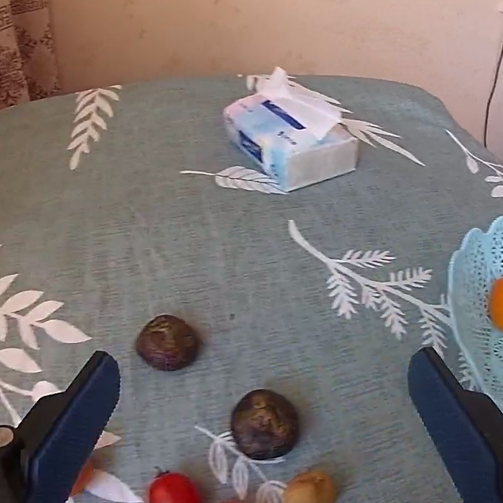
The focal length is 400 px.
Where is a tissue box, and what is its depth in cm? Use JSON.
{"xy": [287, 152], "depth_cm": 35.3}
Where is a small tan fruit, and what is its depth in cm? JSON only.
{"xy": [308, 494], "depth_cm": 17.1}
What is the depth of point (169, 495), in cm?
16.7
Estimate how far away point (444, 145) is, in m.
0.47
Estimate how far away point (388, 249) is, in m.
0.33
